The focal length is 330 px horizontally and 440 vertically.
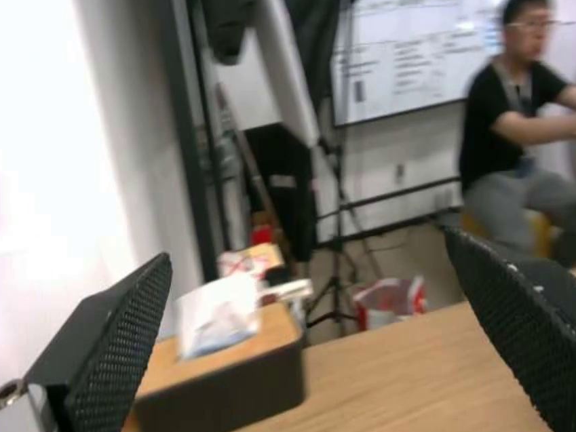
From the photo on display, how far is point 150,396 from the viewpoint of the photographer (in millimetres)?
408

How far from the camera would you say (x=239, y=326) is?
476mm

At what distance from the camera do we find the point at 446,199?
110.26 inches

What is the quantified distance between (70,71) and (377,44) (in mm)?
2160

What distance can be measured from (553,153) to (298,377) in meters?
2.002

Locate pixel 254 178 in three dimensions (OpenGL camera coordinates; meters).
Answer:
(-0.249, 0.208, -2.461)

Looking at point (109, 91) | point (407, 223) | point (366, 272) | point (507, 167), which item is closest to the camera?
point (109, 91)

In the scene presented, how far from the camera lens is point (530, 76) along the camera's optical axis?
5.242ft

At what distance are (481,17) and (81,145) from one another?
2.650 metres

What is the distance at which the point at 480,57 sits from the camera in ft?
7.806

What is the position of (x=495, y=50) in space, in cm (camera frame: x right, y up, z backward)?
(147.4, 88.2, -237.8)

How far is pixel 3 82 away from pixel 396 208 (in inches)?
105.89

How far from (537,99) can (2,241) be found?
6.663ft

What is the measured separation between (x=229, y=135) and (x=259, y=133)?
11.26 inches

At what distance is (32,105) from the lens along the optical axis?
0.402 m

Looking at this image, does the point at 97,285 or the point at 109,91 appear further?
the point at 109,91

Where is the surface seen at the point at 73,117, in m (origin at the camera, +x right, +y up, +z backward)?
(-0.302, 0.104, -0.454)

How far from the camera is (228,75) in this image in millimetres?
2418

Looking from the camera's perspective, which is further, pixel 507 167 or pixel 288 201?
pixel 288 201

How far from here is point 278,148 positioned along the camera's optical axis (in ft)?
8.252

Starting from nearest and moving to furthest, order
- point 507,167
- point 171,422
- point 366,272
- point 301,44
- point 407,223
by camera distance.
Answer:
point 171,422, point 301,44, point 507,167, point 366,272, point 407,223

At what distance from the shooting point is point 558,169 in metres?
1.817

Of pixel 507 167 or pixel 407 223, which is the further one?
pixel 407 223
